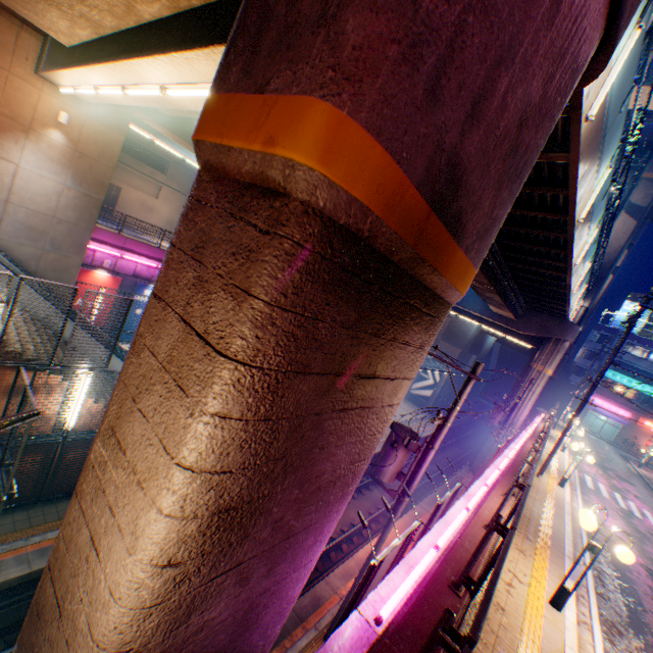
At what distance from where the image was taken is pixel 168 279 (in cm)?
252

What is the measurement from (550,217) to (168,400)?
13187mm

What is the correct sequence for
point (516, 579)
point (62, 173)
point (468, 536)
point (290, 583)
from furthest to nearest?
point (62, 173), point (516, 579), point (468, 536), point (290, 583)

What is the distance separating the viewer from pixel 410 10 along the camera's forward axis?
66.1 inches

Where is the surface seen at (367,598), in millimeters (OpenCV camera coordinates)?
(617, 4060, 4875)

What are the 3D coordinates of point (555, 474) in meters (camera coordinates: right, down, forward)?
(12.04, 7.80, 17.16)

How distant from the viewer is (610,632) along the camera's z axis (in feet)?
24.3

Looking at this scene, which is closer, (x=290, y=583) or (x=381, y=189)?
(x=381, y=189)

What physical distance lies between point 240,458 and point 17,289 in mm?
8810

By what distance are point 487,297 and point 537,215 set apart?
1355 cm

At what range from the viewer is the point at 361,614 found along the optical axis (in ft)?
15.1

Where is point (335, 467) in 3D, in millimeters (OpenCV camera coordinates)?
(95, 1541, 3561)

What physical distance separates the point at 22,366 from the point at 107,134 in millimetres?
11309

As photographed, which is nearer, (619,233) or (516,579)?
(516,579)

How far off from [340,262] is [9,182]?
57.0 ft

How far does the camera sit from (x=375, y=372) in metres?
3.26

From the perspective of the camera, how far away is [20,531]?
941cm

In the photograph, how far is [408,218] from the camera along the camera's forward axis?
2.38 m

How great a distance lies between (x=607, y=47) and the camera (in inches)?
145

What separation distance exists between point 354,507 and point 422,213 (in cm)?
2042

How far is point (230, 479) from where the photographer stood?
2316 mm

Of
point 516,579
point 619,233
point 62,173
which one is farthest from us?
point 619,233

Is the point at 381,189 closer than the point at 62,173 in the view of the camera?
Yes
